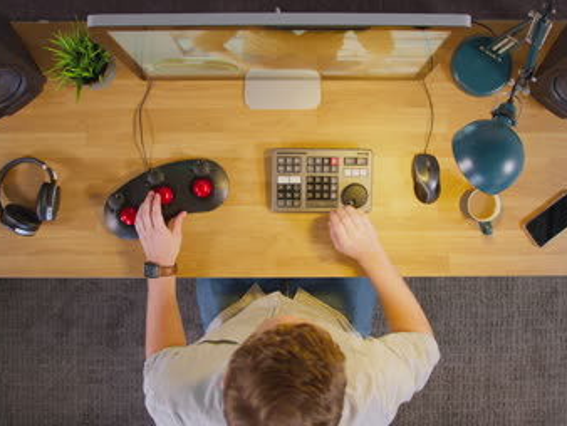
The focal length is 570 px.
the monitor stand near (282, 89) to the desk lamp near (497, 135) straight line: 53 cm.
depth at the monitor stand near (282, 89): 138 cm.
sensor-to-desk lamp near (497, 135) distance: 109 cm.
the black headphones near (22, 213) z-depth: 134 cm.
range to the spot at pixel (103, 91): 139 cm.
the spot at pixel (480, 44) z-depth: 136 cm.
